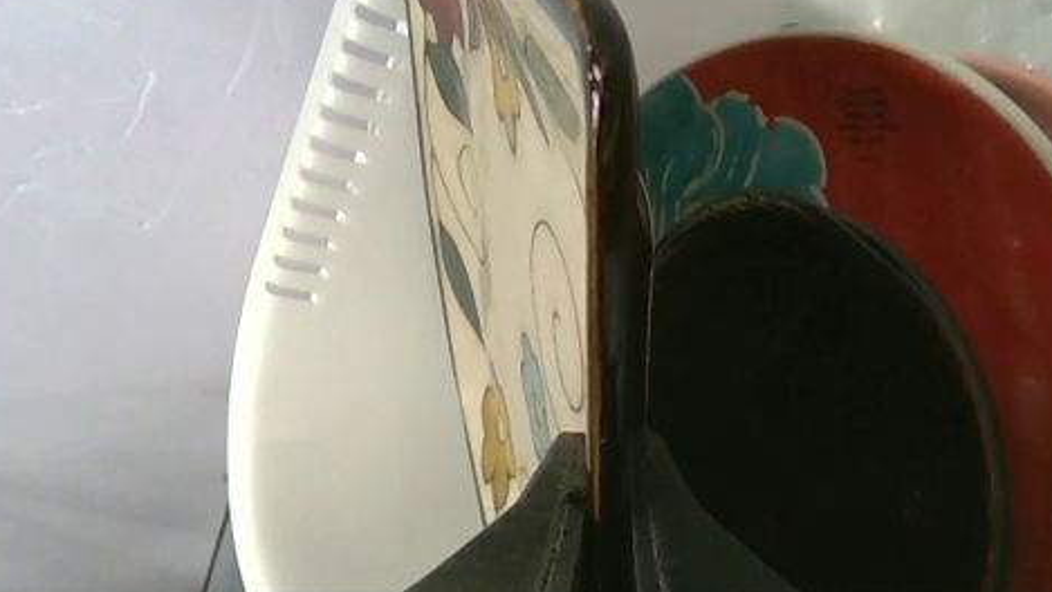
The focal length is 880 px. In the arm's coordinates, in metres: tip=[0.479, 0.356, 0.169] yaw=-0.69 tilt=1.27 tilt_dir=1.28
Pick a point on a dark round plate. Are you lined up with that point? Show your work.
Dark round plate: at (822, 398)
Where the gripper would land if lowered vertically: (900, 470)
Gap right in the image ≈ -0.017 m
Gap up in the image ≈ 0.018 m
Image right, in the arm's axes = (cos(yaw), sin(yaw)) = (cos(-0.69), sin(-0.69)) = (0.771, -0.637)
Image up, in the arm's axes = (-sin(yaw), cos(yaw)) = (0.637, 0.771)
Move = gap right × image right + gap up × image up = -0.017 × (0.771, -0.637) + 0.018 × (0.637, 0.771) = (-0.002, 0.025) m
Goal = tip + move = (0.479, 0.356) + (-0.002, 0.025) = (0.477, 0.381) m
Length of the move = √((-0.002)² + 0.025²) = 0.025 m
Lined up (within 0.02 m)? 0.025 ≥ 0.02, so no
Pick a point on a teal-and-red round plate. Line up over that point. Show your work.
Teal-and-red round plate: at (979, 218)
Where the gripper would land if lowered vertically: (900, 470)
Gap right in the image ≈ 0.023 m
Gap up in the image ≈ 0.054 m
Image right, in the arm's axes = (cos(yaw), sin(yaw)) = (cos(-0.69), sin(-0.69)) = (0.771, -0.637)
Image up, in the arm's axes = (-sin(yaw), cos(yaw)) = (0.637, 0.771)
Move = gap right × image right + gap up × image up = 0.023 × (0.771, -0.637) + 0.054 × (0.637, 0.771) = (0.052, 0.027) m
Goal = tip + move = (0.479, 0.356) + (0.052, 0.027) = (0.531, 0.383) m
Length of the move = √(0.052² + 0.027²) = 0.059 m
Lined up to begin with (within 0.02 m)? 0.059 ≥ 0.02, so no
